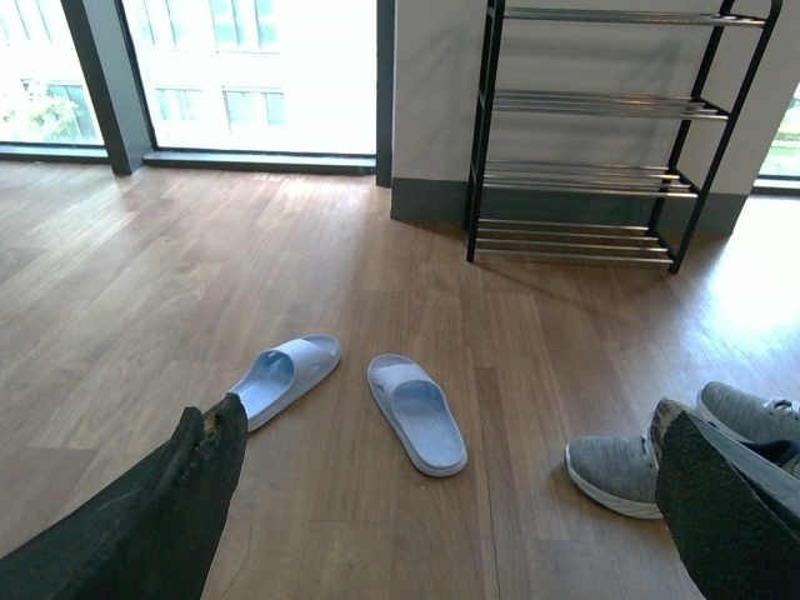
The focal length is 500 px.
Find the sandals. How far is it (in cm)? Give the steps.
Position in the image: (415, 414)
Endpoints: (394, 428), (445, 397)
Apparent size = √((445 - 394)² + (428 - 397)²) = 60 px
True size ≈ 9.1 cm
Distance = focal length × true size / apparent size = 500 × 9.1 / 60 = 75.8 cm
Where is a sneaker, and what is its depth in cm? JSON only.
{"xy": [615, 470], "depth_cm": 64.4}
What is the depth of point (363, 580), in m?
0.553
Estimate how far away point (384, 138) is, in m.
1.445
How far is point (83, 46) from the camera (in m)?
1.491
